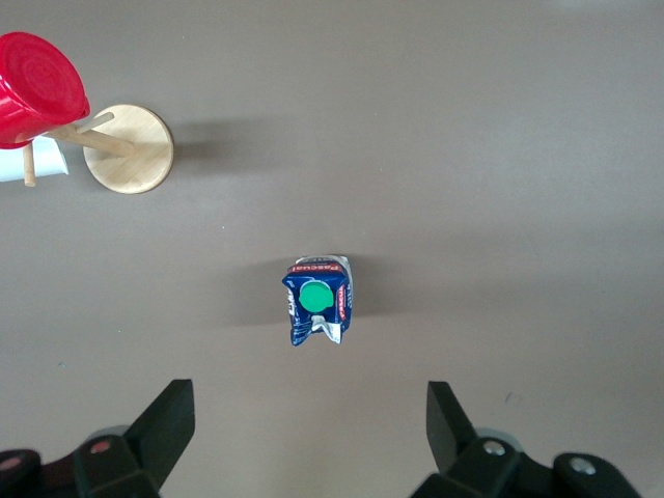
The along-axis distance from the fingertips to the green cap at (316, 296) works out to 9.7 in.
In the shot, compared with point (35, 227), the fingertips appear lower.
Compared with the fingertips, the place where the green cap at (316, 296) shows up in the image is higher.
